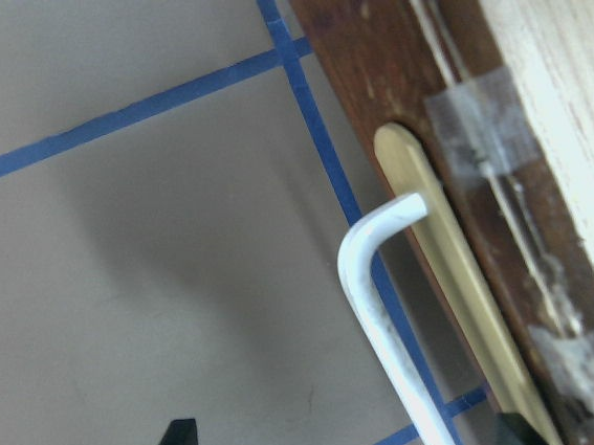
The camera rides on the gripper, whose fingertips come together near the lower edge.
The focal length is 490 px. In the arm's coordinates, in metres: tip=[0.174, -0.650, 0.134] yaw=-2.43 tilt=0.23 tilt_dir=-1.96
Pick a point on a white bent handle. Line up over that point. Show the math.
White bent handle: at (404, 209)
Going straight down, the gripper lands at: (281, 347)
Offset right in the picture ≈ 0.015 m
Offset up in the picture ≈ 0.071 m
Picture right, in the arm's axes = (cos(yaw), sin(yaw)) = (cos(-2.43), sin(-2.43)) = (-0.757, -0.653)
Picture up, in the arm's axes = (-sin(yaw), cos(yaw)) = (0.653, -0.757)
Move = offset right * picture right + offset up * picture up = 0.015 * (-0.757, -0.653) + 0.071 * (0.653, -0.757) = (0.035, -0.064) m
Target = tip + move = (0.174, -0.650) + (0.035, -0.064) = (0.209, -0.714) m
Distance to move = sqrt(0.035^2 + (-0.064)^2) = 0.073 m
Already lined up (within 0.02 m)? 0.073 >= 0.02, so no
